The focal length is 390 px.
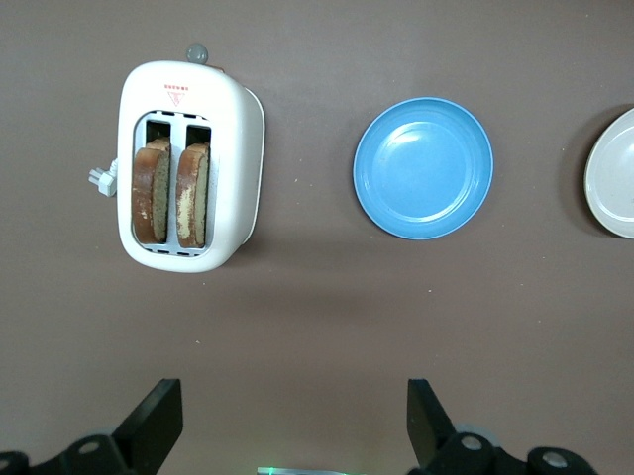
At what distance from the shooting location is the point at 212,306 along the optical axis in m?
0.60

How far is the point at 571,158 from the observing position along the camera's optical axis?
1.840ft

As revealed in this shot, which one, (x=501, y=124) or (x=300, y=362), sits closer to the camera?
(x=501, y=124)

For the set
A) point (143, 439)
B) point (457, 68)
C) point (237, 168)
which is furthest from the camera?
point (457, 68)

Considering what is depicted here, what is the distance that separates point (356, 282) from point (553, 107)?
38.1 cm

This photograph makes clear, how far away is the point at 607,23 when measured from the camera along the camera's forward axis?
20.52 inches

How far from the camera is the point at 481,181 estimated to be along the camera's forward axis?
0.55 m

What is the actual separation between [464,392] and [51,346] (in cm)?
68.3

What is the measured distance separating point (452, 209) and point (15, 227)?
65.0 cm

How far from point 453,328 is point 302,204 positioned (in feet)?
1.03

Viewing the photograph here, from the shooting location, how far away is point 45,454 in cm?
65.9

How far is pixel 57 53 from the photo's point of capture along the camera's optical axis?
0.52 metres

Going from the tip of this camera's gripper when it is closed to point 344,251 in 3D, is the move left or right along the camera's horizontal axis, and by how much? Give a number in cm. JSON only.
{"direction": "right", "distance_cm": 4.7}

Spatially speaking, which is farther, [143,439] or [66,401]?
[66,401]

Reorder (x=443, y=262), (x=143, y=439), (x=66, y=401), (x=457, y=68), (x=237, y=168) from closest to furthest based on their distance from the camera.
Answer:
(x=143, y=439), (x=237, y=168), (x=457, y=68), (x=443, y=262), (x=66, y=401)

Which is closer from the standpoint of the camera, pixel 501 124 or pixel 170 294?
pixel 501 124

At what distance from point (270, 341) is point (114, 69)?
45.7cm

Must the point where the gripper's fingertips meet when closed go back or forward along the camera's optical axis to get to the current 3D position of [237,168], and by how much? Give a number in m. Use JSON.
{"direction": "forward", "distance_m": 0.241}

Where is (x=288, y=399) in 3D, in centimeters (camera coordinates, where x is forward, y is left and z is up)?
(64.1, 5.3, -26.4)

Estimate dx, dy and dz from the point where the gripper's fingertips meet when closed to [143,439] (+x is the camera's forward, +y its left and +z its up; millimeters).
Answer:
(-46, 45, 1)

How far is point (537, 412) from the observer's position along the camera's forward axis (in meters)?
0.66

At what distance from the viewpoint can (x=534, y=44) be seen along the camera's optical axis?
52.5 cm

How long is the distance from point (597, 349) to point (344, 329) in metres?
0.42

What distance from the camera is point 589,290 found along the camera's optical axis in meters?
0.61

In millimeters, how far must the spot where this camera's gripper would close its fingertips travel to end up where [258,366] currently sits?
492

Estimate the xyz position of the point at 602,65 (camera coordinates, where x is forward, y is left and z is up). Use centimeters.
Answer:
(53.3, -39.5, 24.6)

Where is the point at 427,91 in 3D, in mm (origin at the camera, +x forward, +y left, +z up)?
(537, -151, 211)
